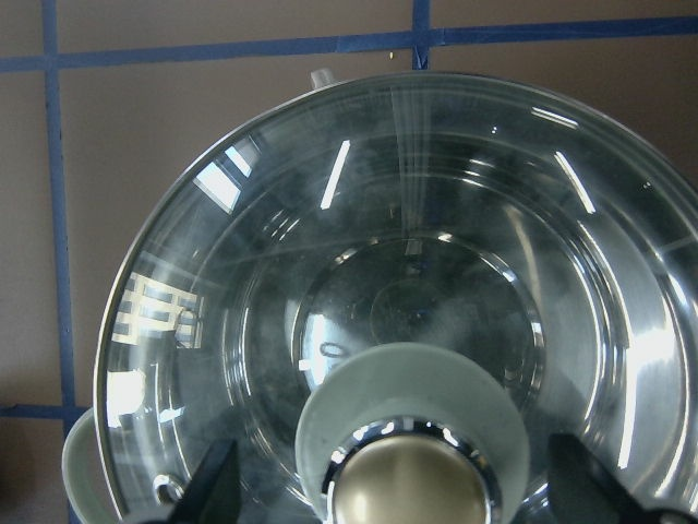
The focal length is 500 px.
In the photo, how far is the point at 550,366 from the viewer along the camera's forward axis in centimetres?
25.7

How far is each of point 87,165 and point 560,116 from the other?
0.295 meters

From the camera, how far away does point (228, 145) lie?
18.8 cm

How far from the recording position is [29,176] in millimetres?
339

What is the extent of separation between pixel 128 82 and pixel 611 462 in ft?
1.131

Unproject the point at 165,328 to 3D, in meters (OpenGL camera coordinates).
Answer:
(-0.077, -0.028, -0.205)

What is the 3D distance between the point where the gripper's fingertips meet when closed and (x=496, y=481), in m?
0.034

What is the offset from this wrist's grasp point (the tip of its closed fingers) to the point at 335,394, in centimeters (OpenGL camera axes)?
(-1.7, 1.6, -0.3)

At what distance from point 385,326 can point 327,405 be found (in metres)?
0.117

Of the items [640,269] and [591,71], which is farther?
[591,71]

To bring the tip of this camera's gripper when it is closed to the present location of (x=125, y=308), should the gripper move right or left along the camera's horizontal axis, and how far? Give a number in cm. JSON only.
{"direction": "left", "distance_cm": 9.7}

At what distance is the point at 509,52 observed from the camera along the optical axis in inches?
11.58

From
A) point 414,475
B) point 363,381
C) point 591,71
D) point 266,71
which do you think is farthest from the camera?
point 266,71

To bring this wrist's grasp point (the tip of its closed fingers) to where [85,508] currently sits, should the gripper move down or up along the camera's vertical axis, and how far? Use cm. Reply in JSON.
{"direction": "down", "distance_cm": 4.8}

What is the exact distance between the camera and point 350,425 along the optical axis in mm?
149

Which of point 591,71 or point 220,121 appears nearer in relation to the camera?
point 591,71

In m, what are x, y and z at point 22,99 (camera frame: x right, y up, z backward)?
(-0.223, 0.106, -0.336)

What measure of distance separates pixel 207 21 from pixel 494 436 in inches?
11.54

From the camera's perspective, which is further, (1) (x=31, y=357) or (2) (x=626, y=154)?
(1) (x=31, y=357)

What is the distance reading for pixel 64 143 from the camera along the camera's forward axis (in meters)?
0.334

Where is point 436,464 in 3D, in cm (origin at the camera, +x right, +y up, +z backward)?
(2.2, -5.6, -13.6)

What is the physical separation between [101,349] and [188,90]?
0.195 m

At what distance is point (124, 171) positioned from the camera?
33.0 centimetres

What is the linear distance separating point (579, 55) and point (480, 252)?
13.4cm

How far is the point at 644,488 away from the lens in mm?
199

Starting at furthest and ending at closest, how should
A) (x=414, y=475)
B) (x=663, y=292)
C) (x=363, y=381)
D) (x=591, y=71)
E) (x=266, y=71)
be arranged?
(x=266, y=71) > (x=591, y=71) > (x=663, y=292) > (x=363, y=381) > (x=414, y=475)

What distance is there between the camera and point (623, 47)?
286mm
